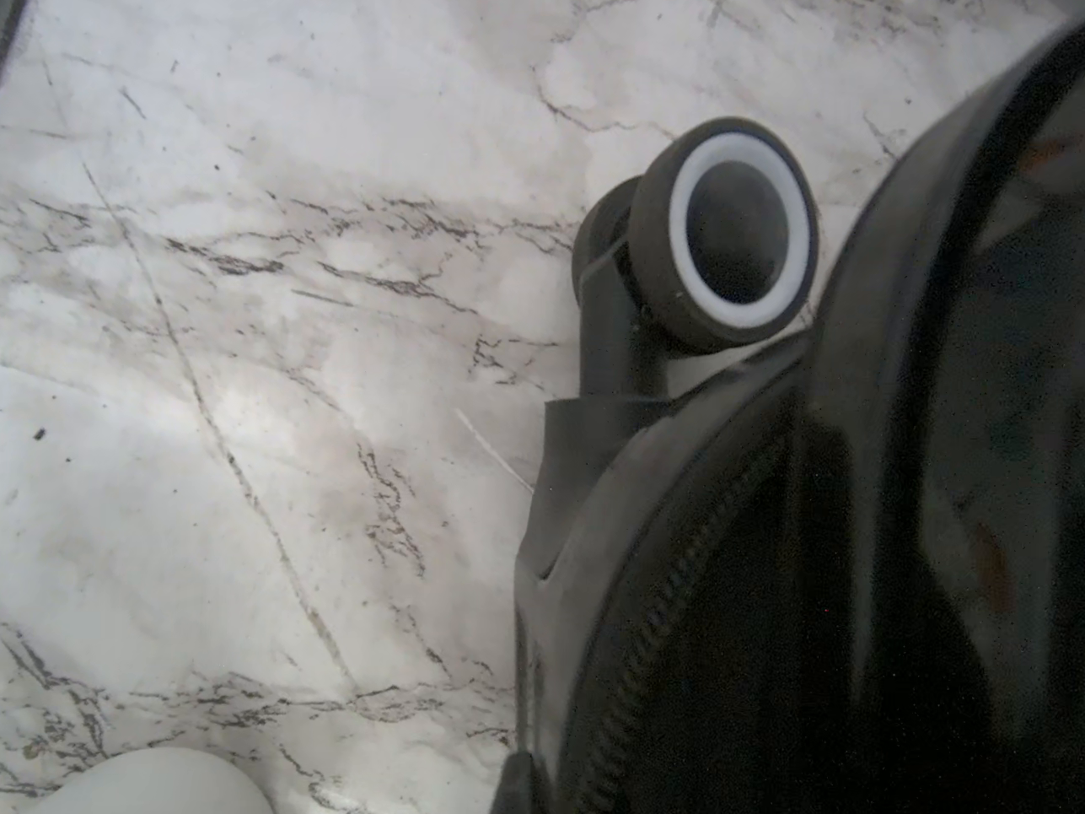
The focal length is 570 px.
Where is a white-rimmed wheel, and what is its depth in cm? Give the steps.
Location: (748, 191)
Opposite edges: (630, 255), (815, 212)
Size in pixels = √((815 - 630)² + (255 - 212)²) = 190 px
Real size ≈ 4.8 cm
Distance = focal length · real size / size in pixels = 570 · 4.8 / 190 = 14.4 cm
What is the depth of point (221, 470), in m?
0.162
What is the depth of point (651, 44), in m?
0.189
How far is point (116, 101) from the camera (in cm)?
15.3
